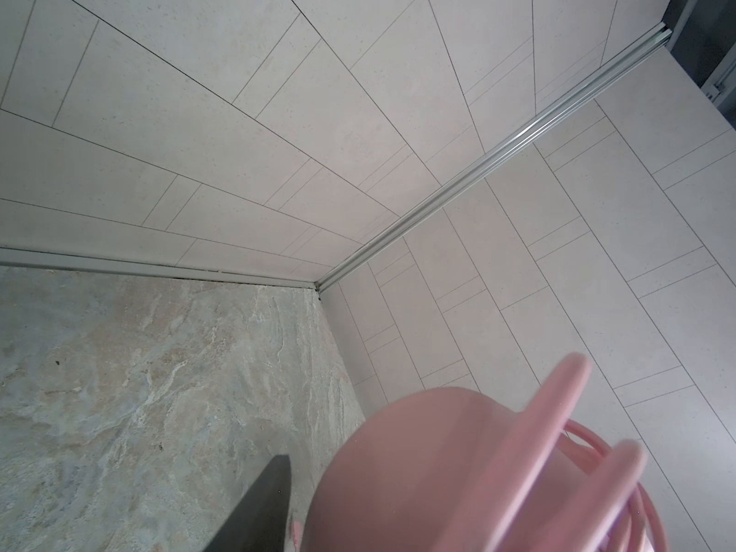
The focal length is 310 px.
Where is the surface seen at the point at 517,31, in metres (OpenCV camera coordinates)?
(0.229, -0.349, 0.502)

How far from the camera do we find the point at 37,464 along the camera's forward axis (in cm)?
32.2

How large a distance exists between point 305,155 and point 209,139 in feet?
0.496

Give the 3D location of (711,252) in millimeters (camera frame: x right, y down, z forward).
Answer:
(646, -39, 606)

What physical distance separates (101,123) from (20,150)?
0.087 m

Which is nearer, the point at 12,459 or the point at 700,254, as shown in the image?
the point at 12,459

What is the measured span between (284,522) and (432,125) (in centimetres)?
63.8

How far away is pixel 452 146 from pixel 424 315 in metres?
0.402

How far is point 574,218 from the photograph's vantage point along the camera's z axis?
0.711 m

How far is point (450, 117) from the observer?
609 millimetres

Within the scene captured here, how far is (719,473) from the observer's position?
1.876ft

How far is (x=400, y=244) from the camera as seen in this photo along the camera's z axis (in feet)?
2.969

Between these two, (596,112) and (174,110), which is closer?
(174,110)

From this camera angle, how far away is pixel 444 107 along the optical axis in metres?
0.578

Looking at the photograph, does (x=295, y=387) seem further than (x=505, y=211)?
No

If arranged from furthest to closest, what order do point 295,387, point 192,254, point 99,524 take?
1. point 295,387
2. point 192,254
3. point 99,524

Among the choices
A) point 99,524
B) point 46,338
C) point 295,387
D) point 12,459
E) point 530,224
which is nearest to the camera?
point 12,459

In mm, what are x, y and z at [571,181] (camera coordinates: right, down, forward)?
(455, -196, 719)

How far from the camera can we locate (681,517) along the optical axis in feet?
1.933

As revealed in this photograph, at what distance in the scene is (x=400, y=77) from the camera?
481 millimetres

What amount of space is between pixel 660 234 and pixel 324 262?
2.537ft

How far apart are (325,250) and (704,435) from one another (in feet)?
2.864

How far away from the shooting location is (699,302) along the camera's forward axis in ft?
1.991
